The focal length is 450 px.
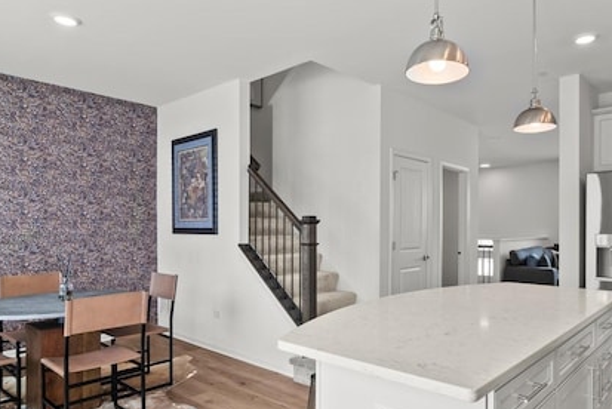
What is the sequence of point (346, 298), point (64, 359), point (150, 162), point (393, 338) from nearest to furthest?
point (393, 338)
point (64, 359)
point (346, 298)
point (150, 162)

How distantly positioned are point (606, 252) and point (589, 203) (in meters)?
0.48

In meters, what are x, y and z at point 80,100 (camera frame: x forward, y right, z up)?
(5.29, -2.39, 1.12)

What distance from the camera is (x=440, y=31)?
1.92m

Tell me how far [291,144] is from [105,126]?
2.07m

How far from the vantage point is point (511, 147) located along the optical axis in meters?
7.89

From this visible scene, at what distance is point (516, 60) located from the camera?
378 cm

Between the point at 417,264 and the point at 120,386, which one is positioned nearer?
the point at 120,386

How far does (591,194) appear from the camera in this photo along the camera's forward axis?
12.7 ft

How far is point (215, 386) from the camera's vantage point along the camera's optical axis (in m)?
3.75

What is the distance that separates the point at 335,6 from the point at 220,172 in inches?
92.1

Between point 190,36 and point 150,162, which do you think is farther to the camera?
point 150,162

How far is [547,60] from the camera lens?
12.2 ft

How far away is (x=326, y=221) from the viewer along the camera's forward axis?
503 centimetres

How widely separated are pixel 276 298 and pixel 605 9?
3.40m

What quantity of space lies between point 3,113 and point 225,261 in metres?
2.54

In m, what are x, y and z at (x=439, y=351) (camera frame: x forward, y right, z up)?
(1.36, 0.42, -0.47)

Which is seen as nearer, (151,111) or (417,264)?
(417,264)

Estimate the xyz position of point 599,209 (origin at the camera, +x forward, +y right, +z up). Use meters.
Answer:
(3.83, 2.71, -0.05)

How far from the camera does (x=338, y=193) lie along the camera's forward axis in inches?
192

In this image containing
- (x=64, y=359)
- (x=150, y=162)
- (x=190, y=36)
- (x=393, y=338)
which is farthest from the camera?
(x=150, y=162)

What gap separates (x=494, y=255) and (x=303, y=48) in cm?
538

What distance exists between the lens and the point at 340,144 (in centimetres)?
488
